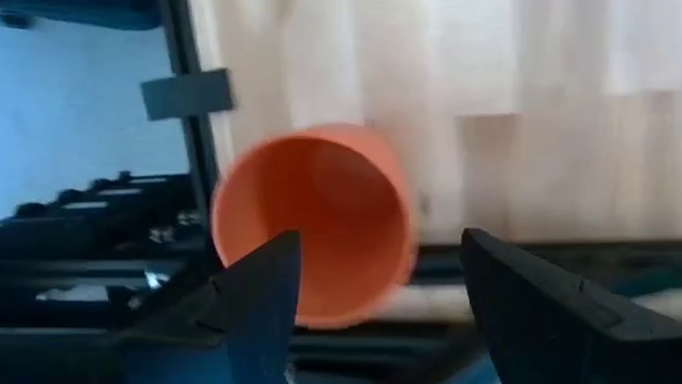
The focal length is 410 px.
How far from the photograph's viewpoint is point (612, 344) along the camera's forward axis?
5.6 cm

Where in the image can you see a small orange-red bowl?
(317, 222)

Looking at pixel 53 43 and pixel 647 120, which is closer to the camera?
pixel 647 120

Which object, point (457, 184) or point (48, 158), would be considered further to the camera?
point (48, 158)

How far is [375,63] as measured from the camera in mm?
248

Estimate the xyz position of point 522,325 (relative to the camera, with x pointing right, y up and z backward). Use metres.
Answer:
(0.035, -0.025, -0.077)

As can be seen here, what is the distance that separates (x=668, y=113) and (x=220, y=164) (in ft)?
0.920

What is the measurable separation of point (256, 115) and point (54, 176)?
40.76 inches

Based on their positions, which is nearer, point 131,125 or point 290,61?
point 290,61

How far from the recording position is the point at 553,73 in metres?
0.229

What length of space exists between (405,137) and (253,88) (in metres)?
0.105

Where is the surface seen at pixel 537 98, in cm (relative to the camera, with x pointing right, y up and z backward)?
(11.6, 5.5, -23.5)

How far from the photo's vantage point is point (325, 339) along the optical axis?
0.306 metres

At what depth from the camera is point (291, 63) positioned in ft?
0.846

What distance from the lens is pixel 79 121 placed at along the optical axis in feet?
3.238

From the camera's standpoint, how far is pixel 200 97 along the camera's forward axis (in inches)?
10.81

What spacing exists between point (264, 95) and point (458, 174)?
13.7 cm

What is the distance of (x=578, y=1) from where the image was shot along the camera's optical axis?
0.215 m
